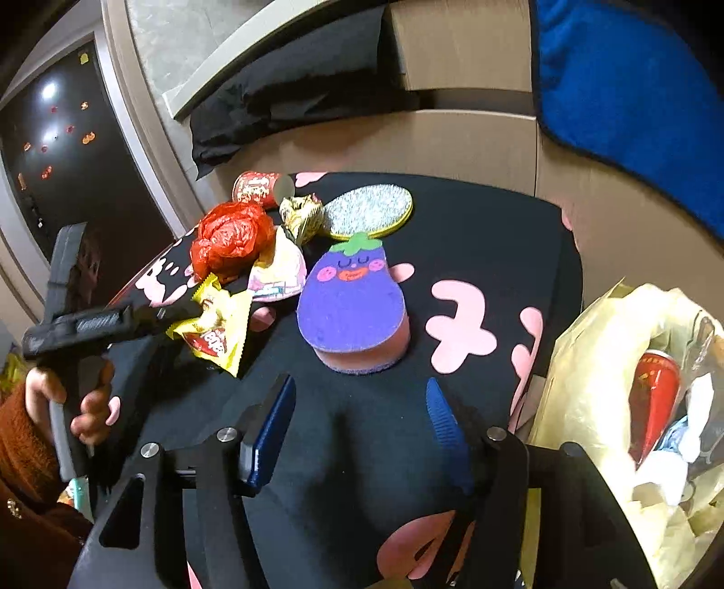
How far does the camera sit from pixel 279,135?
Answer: approx. 450 mm
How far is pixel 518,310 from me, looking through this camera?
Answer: approx. 169 mm
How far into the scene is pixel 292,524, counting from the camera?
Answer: approx. 116 mm
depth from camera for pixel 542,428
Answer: approx. 127 mm
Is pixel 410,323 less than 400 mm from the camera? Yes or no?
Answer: yes
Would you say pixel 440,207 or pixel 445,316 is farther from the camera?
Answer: pixel 440,207
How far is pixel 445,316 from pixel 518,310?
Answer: approx. 52 mm
